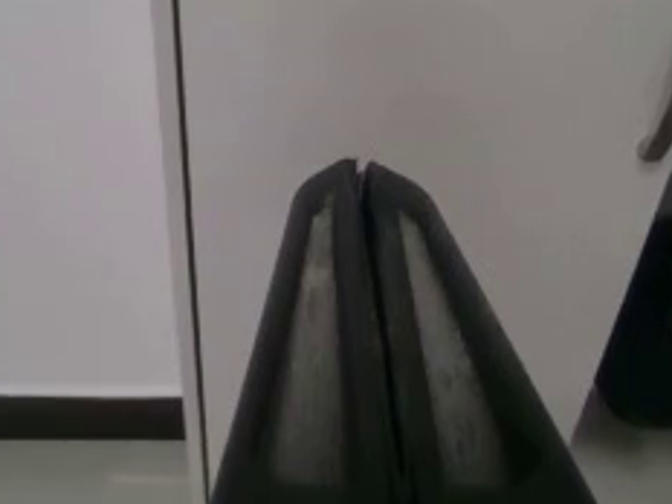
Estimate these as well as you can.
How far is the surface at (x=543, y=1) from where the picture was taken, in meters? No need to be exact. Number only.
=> 0.44
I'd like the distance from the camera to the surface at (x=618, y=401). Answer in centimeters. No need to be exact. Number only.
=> 73
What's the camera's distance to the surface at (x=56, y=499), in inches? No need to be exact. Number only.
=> 42
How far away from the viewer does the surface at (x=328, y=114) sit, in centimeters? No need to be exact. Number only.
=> 47
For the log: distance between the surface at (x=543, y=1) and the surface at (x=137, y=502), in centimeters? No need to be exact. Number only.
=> 80
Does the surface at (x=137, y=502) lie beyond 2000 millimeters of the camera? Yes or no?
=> No
